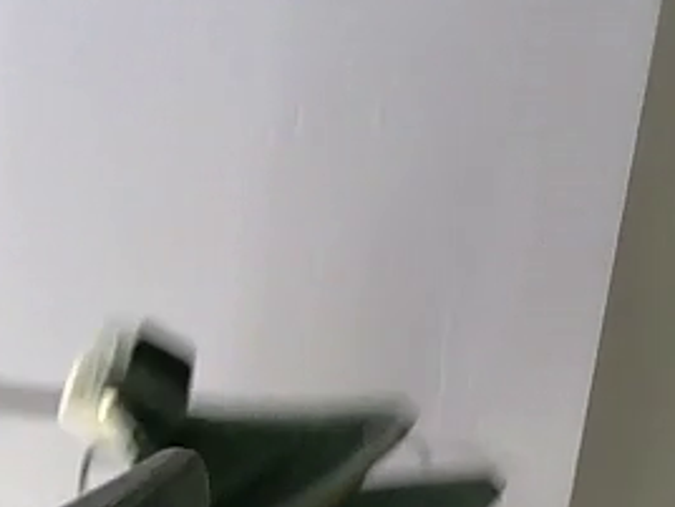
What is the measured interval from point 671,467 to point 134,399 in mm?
376

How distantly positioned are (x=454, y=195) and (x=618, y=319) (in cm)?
15.4

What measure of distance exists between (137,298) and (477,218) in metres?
0.253

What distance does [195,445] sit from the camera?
0.365m

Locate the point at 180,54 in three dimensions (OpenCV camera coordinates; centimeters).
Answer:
(-10.3, -13.4, 71.5)

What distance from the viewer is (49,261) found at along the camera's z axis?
0.715 metres

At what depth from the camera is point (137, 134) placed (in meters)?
0.715

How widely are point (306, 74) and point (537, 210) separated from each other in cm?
19.9

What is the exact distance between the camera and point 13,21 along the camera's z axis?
0.700 meters

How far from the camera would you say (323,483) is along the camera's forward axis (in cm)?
33.3

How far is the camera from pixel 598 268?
763 mm

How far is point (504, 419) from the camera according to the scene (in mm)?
765

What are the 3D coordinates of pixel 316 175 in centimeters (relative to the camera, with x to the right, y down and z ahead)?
(-1.2, -5.5, 73.3)

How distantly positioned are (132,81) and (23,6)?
80 millimetres

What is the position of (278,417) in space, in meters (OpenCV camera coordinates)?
(-0.020, 0.059, 0.356)

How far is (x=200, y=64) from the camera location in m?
0.717

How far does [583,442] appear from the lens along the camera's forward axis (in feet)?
2.433
